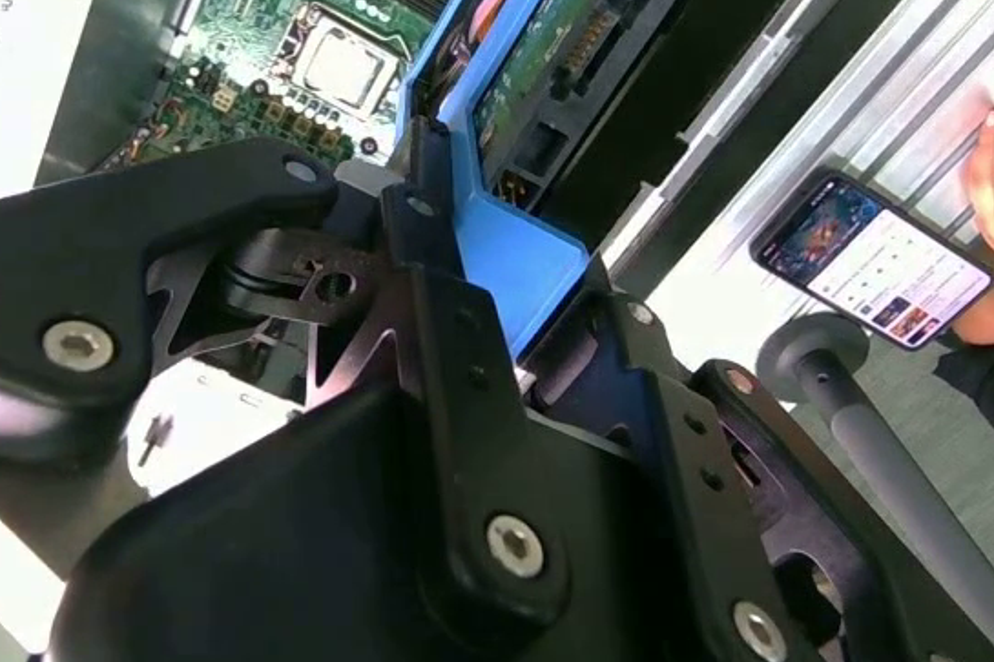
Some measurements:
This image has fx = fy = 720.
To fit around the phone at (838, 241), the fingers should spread 8cm.
